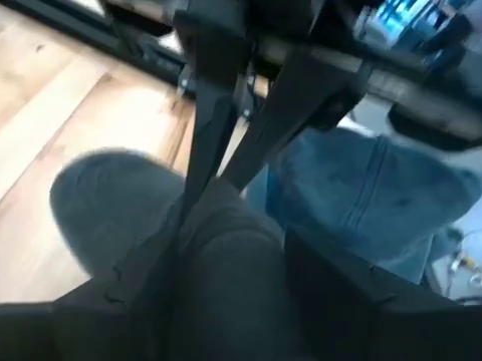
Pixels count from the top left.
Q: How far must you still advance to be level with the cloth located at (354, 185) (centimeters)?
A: about 19.3 centimeters
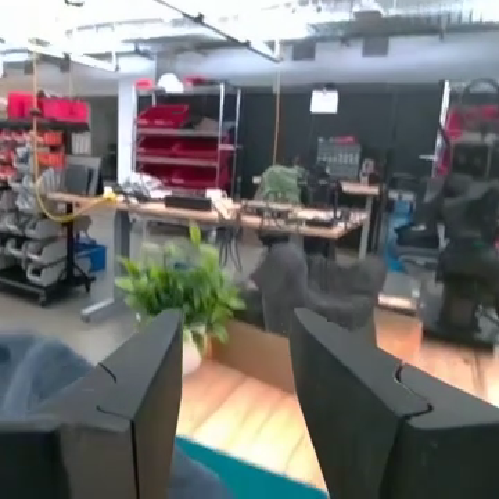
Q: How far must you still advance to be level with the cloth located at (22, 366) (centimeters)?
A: about 7.2 centimeters
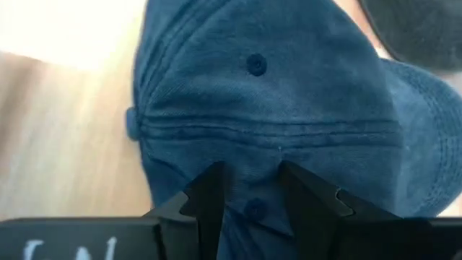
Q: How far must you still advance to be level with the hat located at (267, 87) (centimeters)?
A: about 0.9 centimeters
